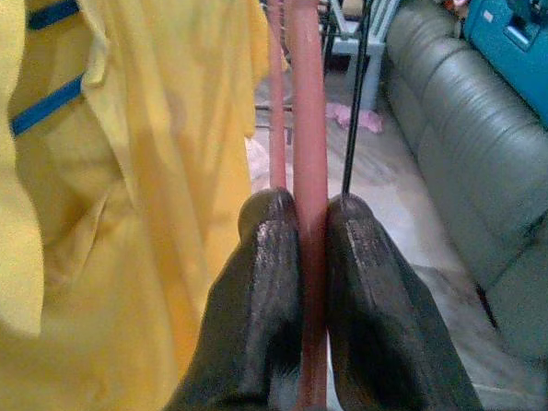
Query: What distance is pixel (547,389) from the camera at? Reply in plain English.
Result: It's roughly 0.798 m from the lens.
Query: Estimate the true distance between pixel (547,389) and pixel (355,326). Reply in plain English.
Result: Just about 1.005 m.
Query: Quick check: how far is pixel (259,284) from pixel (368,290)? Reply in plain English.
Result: Around 0.018 m, point to point.
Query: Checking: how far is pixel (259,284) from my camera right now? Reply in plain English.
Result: That's 0.063 m.
